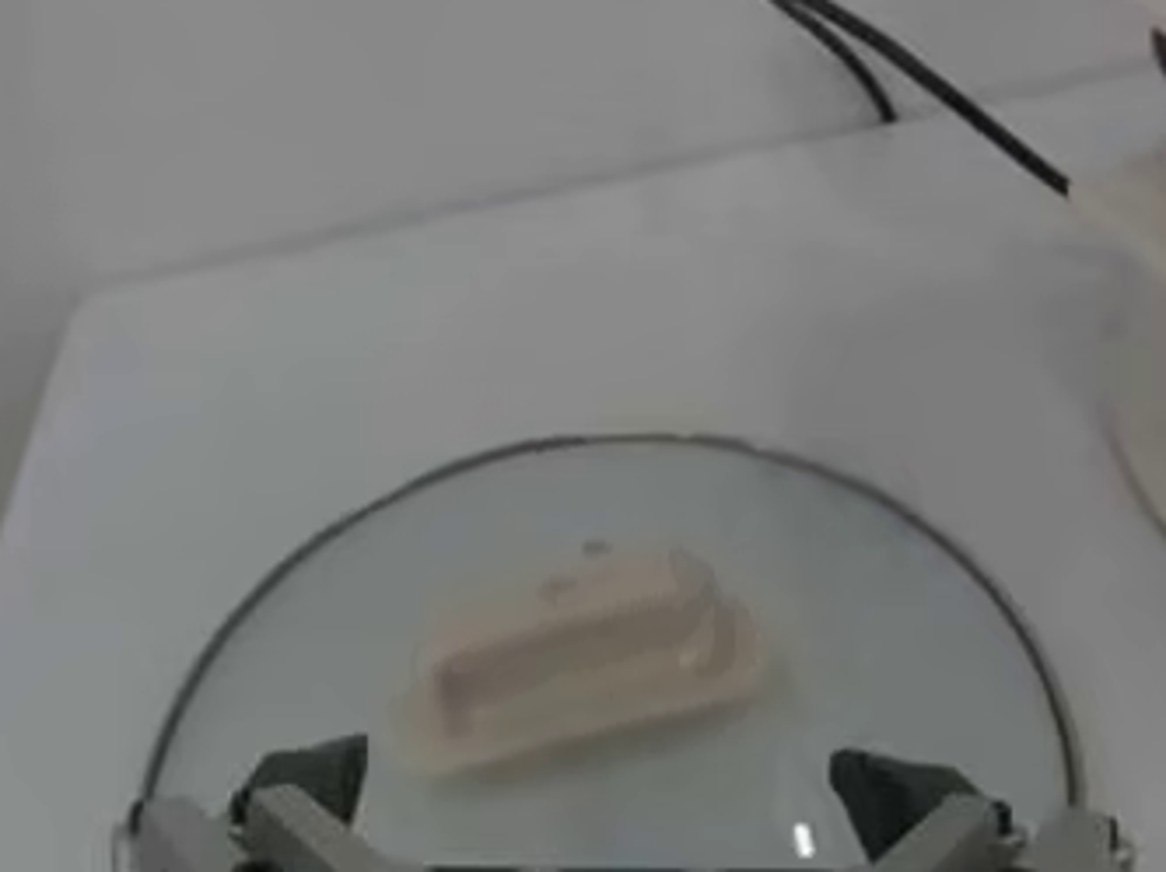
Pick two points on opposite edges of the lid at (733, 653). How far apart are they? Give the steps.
True span ~ 27.0 cm
Opposite edges: (208, 653), (1034, 653)
Apparent span = 1034 - 208 = 826 px
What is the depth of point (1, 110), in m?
0.547
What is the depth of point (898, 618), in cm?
36.6
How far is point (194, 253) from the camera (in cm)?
60.6
